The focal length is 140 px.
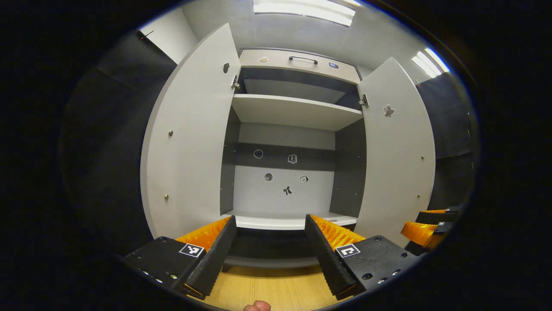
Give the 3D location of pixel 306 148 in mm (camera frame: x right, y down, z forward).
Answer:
(147, -49, 624)

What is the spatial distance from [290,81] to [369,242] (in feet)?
1.915

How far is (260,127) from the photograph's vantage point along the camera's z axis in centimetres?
60.1

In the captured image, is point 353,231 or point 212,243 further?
point 353,231

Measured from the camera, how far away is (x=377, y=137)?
1.059 ft

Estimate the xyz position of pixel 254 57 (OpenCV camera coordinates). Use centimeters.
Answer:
(-7.5, -42.2, 37.5)

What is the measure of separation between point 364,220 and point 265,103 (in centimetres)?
51.8

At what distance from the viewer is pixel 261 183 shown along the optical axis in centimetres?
61.6

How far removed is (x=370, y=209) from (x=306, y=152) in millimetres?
401

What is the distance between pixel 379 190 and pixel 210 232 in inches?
15.78

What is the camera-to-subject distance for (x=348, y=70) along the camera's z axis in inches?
15.83

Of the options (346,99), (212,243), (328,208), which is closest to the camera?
(212,243)

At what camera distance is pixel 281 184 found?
0.621 meters

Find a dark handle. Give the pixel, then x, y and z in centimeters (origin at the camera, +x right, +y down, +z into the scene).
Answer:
(303, 59), at (10.8, -42.8, 39.1)

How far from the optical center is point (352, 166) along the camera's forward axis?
46.6cm

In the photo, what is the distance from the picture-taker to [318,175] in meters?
0.631

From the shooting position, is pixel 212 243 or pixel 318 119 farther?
pixel 318 119

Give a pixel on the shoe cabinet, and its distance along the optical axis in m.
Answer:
(297, 112), 0.454 m

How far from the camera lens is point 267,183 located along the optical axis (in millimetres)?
618
